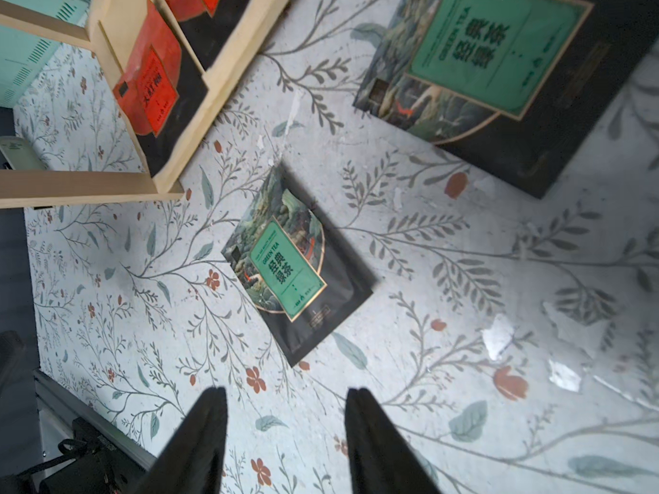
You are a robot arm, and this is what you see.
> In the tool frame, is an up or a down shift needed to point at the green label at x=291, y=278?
Down
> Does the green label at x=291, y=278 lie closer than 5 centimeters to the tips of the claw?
No
